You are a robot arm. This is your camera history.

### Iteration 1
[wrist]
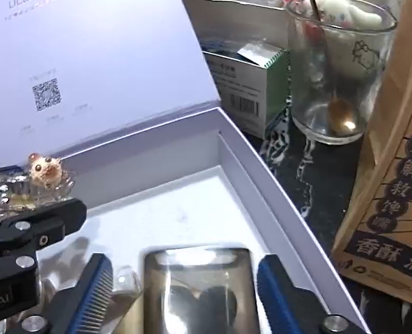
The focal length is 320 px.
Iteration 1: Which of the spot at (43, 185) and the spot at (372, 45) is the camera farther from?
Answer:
spot at (372, 45)
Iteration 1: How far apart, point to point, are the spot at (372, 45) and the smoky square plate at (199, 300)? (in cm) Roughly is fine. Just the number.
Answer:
22

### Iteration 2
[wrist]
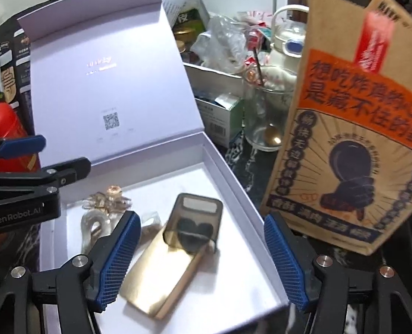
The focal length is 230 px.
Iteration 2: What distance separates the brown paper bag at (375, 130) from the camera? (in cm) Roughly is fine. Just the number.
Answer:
13
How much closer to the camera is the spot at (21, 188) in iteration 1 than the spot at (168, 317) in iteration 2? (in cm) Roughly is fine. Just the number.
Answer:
3
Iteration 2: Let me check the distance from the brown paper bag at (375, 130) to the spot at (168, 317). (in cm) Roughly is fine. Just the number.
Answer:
24
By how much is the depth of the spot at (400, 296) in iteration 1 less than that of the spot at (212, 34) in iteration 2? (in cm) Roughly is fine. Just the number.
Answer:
18
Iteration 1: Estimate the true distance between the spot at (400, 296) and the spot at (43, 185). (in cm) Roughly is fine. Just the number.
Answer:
22
